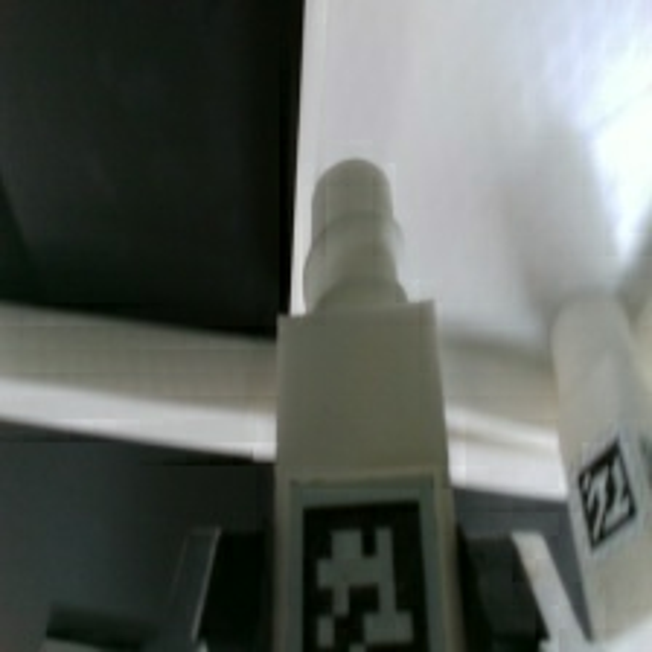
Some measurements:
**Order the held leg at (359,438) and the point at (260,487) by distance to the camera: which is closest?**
the held leg at (359,438)

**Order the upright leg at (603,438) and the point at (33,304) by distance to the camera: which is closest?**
the upright leg at (603,438)

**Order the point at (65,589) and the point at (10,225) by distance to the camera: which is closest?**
the point at (10,225)

